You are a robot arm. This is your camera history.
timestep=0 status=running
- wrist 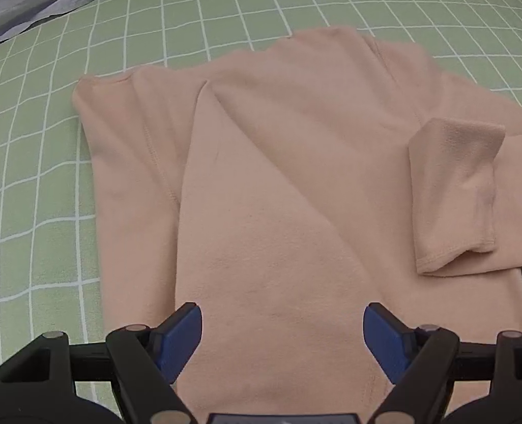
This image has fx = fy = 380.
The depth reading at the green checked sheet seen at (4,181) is 10 in.
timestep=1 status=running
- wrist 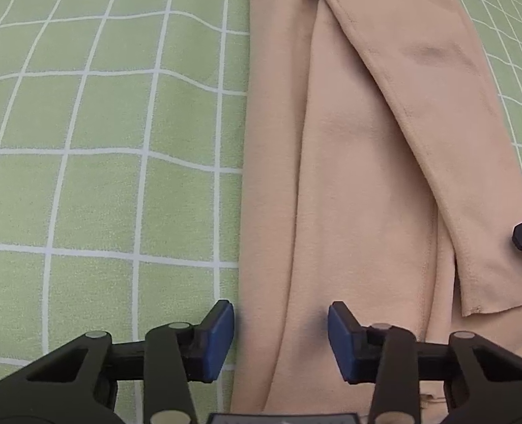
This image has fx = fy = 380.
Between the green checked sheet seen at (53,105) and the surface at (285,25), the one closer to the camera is the green checked sheet seen at (53,105).
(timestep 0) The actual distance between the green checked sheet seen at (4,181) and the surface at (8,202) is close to 1 in.
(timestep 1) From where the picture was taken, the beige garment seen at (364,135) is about 8 in away.
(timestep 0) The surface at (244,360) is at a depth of 7 in.
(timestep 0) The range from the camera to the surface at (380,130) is 10 in.
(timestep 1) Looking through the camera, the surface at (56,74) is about 7 in away.
